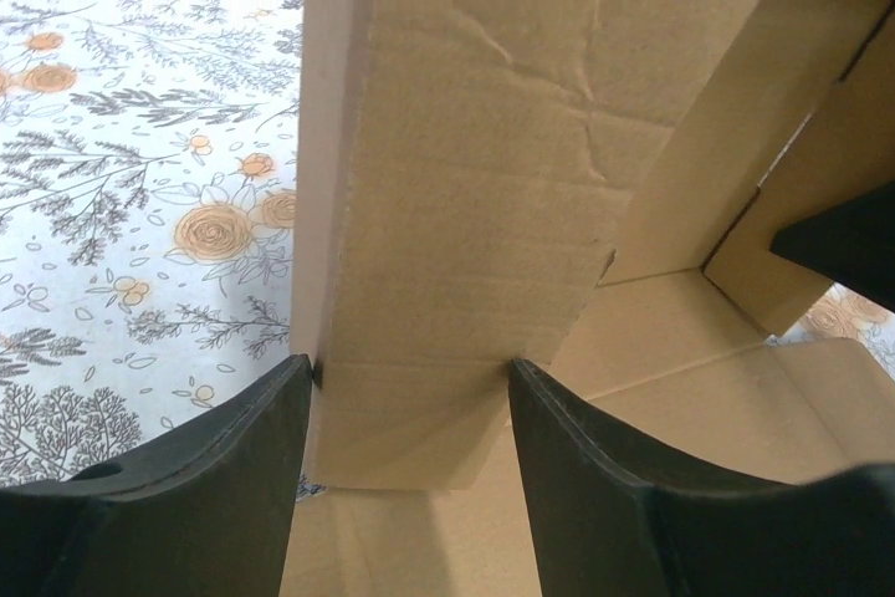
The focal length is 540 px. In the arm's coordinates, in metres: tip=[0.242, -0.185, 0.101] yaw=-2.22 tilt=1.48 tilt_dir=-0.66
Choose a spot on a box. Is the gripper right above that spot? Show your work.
Box: at (699, 274)
Where the gripper would land: (413, 371)
Error right in the image: about 0.194 m
Error up in the image: about 0.135 m
Image right, in the arm's axes = (cos(yaw), sin(yaw)) = (cos(-2.22), sin(-2.22)) = (-0.605, -0.797)
Image up, in the arm's axes = (-sin(yaw), cos(yaw)) = (0.797, -0.605)
Move = error right * image right + error up * image up = 0.194 * (-0.605, -0.797) + 0.135 * (0.797, -0.605) = (-0.010, -0.236) m
New position = tip + move = (0.242, -0.185) + (-0.010, -0.236) = (0.232, -0.421) m
Length of the move = sqrt((-0.010)^2 + (-0.236)^2) = 0.236 m
Lined up (within 0.02 m)? 0.236 >= 0.02, so no
